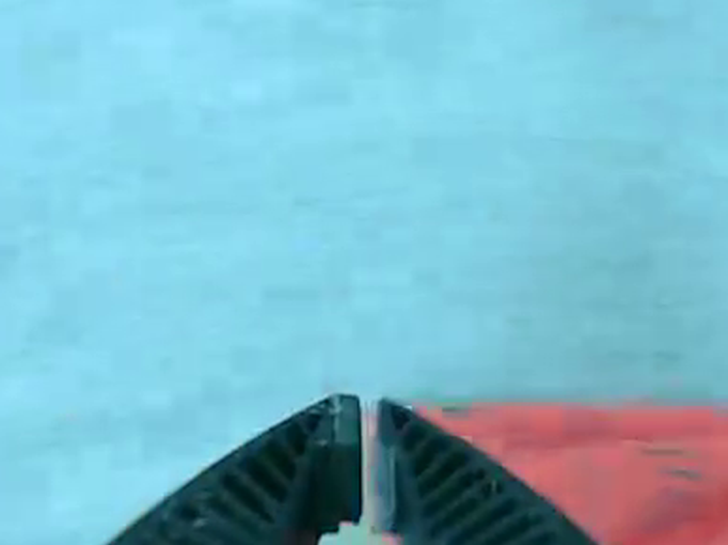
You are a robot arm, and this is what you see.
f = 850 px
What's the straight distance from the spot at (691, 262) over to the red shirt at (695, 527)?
Looks like 8.8 centimetres.
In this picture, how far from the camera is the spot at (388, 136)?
Around 28.4 centimetres.
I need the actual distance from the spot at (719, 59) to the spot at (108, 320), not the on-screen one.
My estimate is 23.1 centimetres.
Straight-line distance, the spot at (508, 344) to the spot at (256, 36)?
It's about 13.2 centimetres.
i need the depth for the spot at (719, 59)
The depth is 30.6 centimetres.
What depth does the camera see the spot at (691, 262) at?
About 29.3 centimetres from the camera.
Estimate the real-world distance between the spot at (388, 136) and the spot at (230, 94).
5.3 centimetres
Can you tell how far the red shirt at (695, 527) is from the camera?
Approximately 26.0 centimetres.
